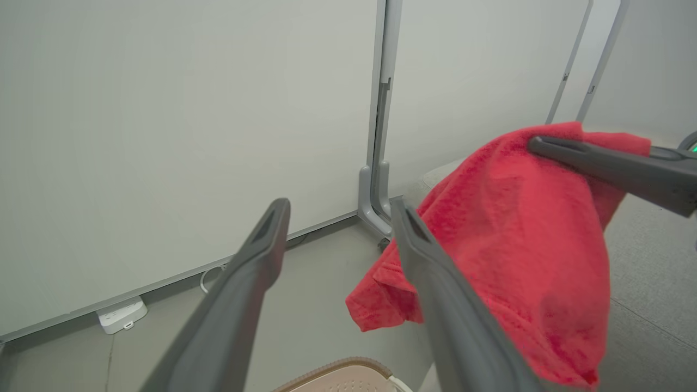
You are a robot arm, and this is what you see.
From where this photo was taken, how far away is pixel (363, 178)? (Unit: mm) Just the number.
857
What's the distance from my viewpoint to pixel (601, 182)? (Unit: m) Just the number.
0.135
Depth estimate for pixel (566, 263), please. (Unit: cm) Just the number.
12.5
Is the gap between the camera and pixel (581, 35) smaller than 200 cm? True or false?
true
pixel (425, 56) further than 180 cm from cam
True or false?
false
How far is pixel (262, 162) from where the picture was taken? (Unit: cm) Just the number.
65.0
